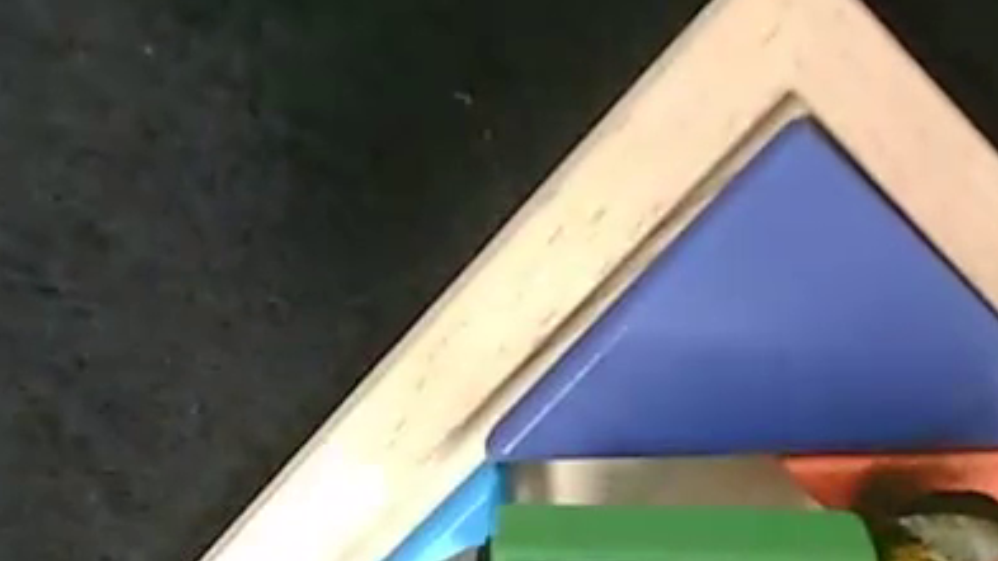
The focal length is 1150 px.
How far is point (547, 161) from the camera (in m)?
0.113
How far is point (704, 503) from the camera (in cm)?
12.0
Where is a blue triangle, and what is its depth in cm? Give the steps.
Pixel: (798, 323)
Opposite edges: (792, 125), (800, 450)
Apparent span = √((800 - 792)² + (450 - 125)²) = 325 px
Real span ≈ 3.3 cm
Depth = focal length · real span / apparent span = 1150 · 3.3 / 325 = 11.7 cm
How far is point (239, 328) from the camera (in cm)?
12.2
